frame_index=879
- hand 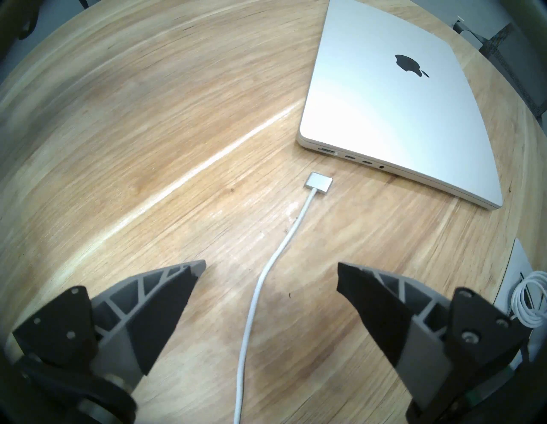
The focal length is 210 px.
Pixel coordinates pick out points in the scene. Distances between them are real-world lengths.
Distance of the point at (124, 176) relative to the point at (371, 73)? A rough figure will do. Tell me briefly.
About 25 centimetres apart.

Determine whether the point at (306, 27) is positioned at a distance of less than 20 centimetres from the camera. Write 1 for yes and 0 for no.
0

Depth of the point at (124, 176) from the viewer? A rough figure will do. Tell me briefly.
Roughly 15 centimetres.

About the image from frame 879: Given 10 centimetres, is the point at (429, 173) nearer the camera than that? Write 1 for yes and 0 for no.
0

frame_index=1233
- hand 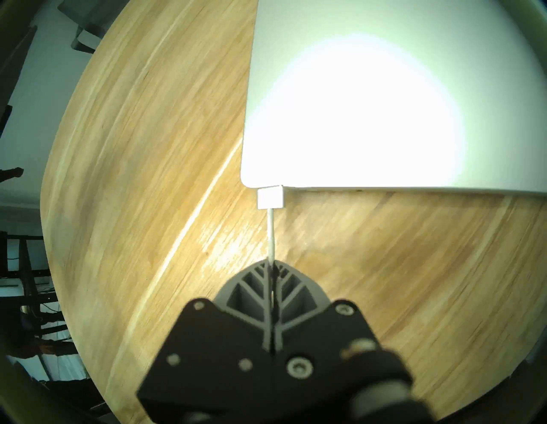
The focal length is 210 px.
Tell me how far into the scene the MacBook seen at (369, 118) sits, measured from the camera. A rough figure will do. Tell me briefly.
About 11 centimetres.

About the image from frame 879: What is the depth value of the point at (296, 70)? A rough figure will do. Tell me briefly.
21 centimetres, roughly.

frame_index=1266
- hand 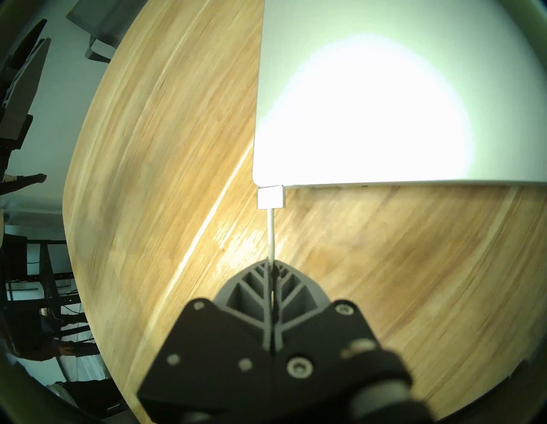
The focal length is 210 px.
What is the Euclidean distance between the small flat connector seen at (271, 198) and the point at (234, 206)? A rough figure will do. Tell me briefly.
Somewhere around 6 centimetres.

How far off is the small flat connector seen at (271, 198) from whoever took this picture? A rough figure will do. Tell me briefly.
About 12 centimetres.

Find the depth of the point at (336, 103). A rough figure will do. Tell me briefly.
Roughly 12 centimetres from the viewpoint.

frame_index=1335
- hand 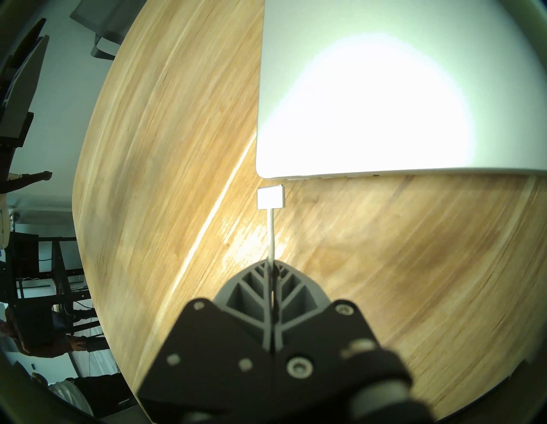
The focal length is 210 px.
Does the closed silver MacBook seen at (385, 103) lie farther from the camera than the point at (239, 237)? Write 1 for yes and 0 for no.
0

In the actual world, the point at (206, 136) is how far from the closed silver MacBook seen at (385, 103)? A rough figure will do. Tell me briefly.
Close to 15 centimetres.

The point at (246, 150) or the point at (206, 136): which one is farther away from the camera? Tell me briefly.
The point at (206, 136) is further.

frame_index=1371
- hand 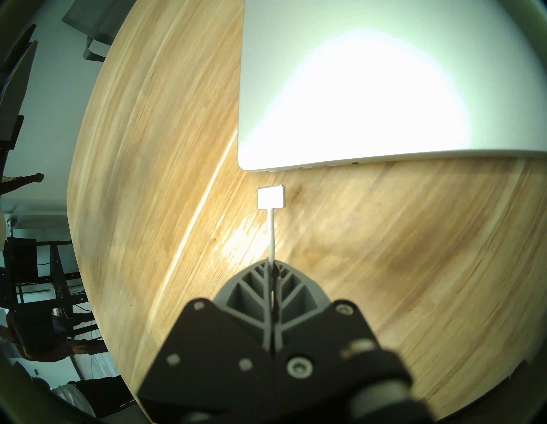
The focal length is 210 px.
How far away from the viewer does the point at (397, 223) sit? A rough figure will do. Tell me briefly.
The camera is 10 centimetres from the point at (397, 223).

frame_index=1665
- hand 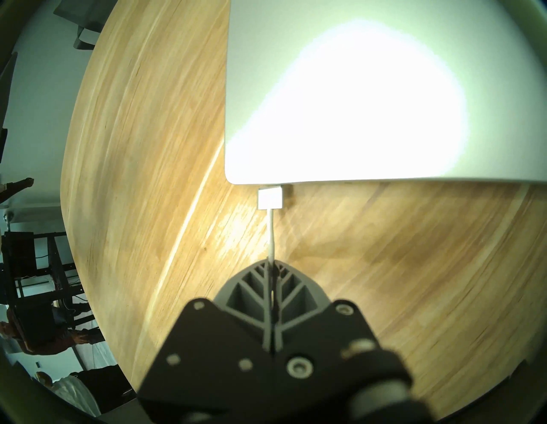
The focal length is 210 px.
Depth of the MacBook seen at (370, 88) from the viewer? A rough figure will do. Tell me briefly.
The MacBook seen at (370, 88) sits about 9 centimetres away.

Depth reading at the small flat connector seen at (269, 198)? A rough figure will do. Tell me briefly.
Maybe 12 centimetres.

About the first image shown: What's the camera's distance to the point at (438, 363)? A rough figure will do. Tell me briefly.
It's 5 centimetres away.

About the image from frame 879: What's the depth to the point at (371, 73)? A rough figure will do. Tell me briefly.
Depth: 19 centimetres.

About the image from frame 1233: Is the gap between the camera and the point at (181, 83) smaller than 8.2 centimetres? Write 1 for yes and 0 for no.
0

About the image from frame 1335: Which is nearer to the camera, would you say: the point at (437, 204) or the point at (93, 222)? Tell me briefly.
The point at (437, 204) is the nearer one.

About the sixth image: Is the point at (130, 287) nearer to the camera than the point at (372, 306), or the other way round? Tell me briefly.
The point at (372, 306).

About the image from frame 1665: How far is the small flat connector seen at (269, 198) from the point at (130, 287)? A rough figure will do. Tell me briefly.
Just about 24 centimetres.

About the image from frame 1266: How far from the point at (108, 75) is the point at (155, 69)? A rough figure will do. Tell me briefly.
About 25 centimetres.

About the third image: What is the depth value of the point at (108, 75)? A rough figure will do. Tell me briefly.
Maybe 38 centimetres.

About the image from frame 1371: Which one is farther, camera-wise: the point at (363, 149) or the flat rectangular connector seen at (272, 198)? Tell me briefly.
Farther: the flat rectangular connector seen at (272, 198)

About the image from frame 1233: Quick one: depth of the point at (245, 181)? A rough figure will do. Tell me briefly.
14 centimetres or so.

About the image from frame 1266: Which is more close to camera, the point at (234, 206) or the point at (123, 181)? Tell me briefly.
The closer one is the point at (234, 206).

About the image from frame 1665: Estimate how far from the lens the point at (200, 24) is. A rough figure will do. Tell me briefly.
Around 16 centimetres.

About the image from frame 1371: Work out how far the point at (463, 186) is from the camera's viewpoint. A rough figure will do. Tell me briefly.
Around 9 centimetres.

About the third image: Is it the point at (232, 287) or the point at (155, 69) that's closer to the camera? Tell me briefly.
The nearer one is the point at (232, 287).

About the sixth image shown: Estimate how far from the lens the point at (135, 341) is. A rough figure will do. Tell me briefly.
Maybe 25 centimetres.

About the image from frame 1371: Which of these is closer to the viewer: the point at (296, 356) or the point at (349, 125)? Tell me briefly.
the point at (296, 356)

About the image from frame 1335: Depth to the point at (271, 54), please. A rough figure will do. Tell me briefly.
Roughly 14 centimetres from the viewpoint.

